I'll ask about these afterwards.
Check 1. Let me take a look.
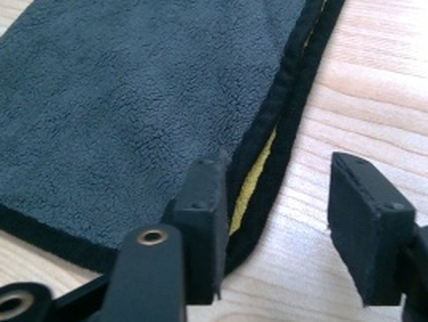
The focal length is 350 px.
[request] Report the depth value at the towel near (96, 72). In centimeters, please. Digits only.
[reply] 19.8
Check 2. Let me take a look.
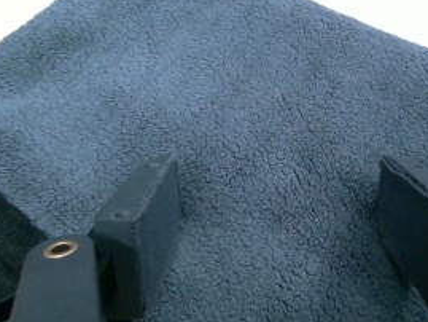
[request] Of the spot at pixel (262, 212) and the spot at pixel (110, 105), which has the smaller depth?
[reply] spot at pixel (262, 212)
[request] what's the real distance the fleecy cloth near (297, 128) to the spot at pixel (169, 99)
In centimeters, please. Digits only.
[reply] 4.2
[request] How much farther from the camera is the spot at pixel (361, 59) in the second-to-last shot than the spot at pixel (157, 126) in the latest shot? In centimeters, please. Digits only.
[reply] 5.7
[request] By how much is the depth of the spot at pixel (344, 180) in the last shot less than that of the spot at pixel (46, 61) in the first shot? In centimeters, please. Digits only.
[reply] 11.9
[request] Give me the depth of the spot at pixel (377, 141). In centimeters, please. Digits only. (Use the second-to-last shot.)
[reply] 14.2
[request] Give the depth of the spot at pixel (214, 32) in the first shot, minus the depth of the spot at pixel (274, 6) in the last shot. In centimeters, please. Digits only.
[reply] 5.2
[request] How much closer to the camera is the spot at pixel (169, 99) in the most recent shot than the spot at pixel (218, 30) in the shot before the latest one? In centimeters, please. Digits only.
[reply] 7.4
